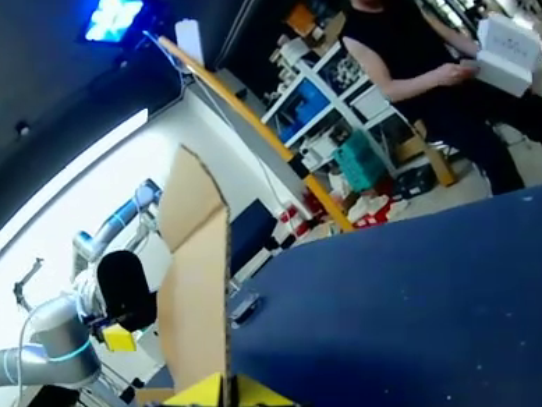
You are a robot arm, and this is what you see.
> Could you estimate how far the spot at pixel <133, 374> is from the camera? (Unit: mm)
2433 mm
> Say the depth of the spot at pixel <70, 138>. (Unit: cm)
274.8 cm
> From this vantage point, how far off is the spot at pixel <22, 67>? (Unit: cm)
177.1 cm
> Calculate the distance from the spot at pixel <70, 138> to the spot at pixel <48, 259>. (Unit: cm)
142.1 cm
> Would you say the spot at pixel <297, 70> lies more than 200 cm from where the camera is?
yep
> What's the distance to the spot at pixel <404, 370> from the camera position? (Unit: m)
0.213 m
